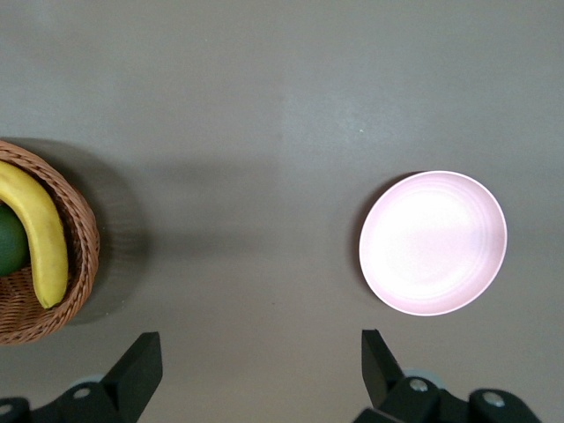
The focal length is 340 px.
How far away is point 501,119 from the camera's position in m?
0.44

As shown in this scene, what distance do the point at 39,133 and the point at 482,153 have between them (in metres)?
0.57

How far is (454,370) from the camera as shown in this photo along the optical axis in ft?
1.67

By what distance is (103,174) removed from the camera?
1.437ft

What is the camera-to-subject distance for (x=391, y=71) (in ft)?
1.40

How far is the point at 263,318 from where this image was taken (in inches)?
19.01

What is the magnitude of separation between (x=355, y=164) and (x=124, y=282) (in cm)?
35.1

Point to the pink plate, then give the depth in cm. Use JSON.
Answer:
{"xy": [433, 243], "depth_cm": 46.6}

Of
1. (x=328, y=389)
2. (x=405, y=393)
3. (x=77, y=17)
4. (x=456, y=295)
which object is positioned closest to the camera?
(x=405, y=393)

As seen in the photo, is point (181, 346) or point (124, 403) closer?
point (124, 403)

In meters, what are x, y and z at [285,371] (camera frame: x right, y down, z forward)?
(0.002, 0.233, 0.499)

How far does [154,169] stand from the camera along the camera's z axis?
0.44 meters

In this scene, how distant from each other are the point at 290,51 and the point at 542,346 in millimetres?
558

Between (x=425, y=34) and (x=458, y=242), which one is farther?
(x=458, y=242)

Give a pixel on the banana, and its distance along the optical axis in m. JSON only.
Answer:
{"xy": [40, 233], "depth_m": 0.389}

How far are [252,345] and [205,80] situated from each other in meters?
0.37

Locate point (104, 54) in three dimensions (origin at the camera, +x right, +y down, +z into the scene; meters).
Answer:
(-0.219, -0.194, 0.412)

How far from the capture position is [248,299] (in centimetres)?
47.7

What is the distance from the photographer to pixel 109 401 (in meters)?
0.10
